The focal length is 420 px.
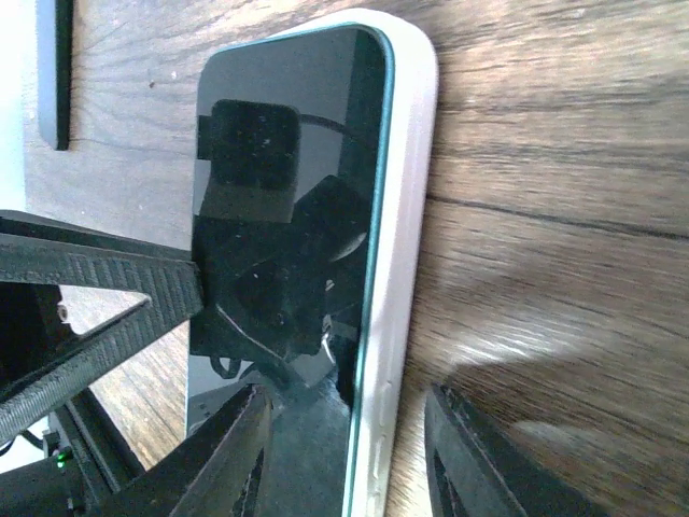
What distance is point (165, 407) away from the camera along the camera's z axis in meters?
0.216

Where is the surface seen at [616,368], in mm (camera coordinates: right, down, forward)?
(48, 19, 72)

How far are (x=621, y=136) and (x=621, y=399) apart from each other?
4.5 cm

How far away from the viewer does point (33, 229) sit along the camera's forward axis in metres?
0.141

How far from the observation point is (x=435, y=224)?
9.6 centimetres

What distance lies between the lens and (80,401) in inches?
14.01

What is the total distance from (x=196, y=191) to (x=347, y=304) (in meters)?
0.067

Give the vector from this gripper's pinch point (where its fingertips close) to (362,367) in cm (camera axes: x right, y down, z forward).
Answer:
(0.3, -1.0, 0.0)

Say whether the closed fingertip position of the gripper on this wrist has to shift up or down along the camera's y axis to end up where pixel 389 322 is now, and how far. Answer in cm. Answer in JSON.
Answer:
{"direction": "up", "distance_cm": 2.0}

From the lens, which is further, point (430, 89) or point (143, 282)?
point (143, 282)

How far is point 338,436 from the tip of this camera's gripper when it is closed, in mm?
11

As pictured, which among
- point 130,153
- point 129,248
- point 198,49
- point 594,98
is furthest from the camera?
point 130,153

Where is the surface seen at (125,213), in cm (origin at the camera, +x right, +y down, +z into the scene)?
(-12.4, -2.6, 23.9)

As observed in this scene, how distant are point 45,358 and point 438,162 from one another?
0.142 m

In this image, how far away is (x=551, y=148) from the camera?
7.7cm

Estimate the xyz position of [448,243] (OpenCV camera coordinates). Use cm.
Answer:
(2.4, -0.3, 9.4)

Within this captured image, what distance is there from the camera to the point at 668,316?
0.067 m

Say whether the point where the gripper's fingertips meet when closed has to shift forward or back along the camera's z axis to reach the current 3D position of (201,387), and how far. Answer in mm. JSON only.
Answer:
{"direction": "forward", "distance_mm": 45}

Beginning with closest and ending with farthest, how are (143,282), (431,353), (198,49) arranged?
(431,353)
(143,282)
(198,49)

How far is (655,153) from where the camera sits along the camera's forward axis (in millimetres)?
66

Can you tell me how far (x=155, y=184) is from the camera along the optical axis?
0.207 metres

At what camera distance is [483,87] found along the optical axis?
0.086 metres

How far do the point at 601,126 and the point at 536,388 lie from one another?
0.050m

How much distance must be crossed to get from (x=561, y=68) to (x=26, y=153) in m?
0.536

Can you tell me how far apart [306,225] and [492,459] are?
6.4 centimetres

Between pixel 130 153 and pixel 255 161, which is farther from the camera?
pixel 130 153
